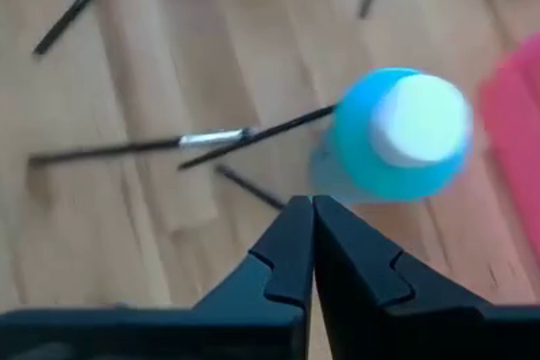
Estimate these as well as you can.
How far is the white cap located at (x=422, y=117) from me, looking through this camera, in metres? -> The depth is 0.13 metres.
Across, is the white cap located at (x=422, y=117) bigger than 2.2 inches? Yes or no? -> no
